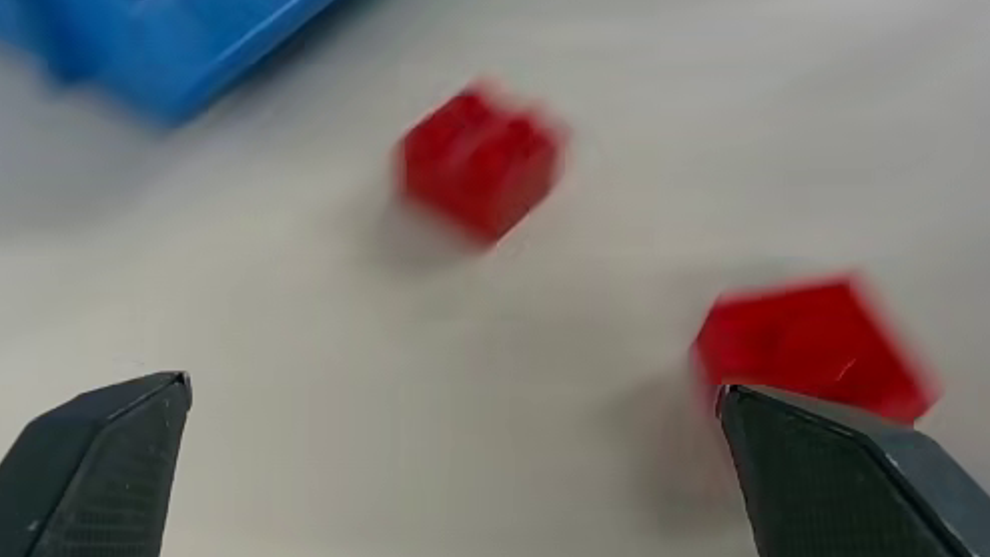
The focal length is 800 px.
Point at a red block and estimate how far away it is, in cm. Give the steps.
Position in the image: (477, 161)
Endpoints: (418, 123), (541, 198)
Apparent span = √((541 - 418)² + (198 - 123)²) = 144 px
Physical span ≈ 3.6 cm
Distance from the camera = focal length · physical span / apparent span = 800 · 3.6 / 144 = 20.0 cm
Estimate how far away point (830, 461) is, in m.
0.078
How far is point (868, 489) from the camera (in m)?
0.072
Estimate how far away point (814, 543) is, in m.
0.079
